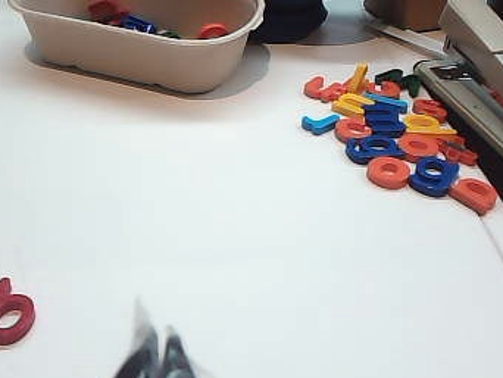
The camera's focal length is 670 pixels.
The red letter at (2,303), compared to the stapler, appears on the left side in the image.
The red letter is the target; the vertical direction the stapler needs to travel in the image is down.
